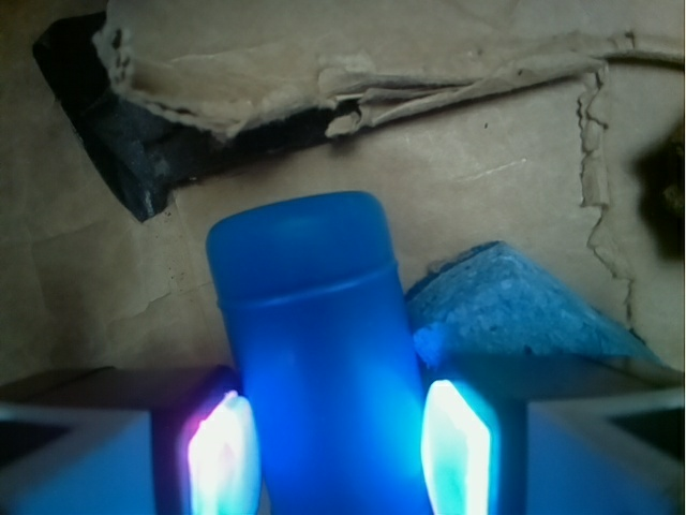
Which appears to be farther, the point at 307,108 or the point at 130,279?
the point at 130,279

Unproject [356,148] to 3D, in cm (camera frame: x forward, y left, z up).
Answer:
(7.4, -0.6, 2.4)

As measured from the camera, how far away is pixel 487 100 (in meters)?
0.069

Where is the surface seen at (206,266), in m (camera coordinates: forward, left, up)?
(0.083, 0.028, -0.001)

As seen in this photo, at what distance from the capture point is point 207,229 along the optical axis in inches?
3.23

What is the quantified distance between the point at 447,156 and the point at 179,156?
5.6 centimetres

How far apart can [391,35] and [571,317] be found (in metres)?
0.064

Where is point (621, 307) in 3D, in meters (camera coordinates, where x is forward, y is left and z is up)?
(0.069, -0.061, -0.009)

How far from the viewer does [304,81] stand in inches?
2.45

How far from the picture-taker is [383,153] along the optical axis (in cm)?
7.3

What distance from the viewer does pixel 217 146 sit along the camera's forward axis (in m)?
0.073

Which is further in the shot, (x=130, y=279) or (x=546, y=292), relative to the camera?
(x=130, y=279)

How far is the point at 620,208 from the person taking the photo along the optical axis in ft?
0.219

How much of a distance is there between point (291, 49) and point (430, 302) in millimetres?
57

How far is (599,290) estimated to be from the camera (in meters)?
0.069

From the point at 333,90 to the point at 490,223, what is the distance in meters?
0.040

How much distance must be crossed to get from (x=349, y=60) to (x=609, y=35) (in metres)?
0.052

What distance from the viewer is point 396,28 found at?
0.225ft

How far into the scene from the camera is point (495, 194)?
2.77 inches

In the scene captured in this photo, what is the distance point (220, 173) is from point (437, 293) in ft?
0.176
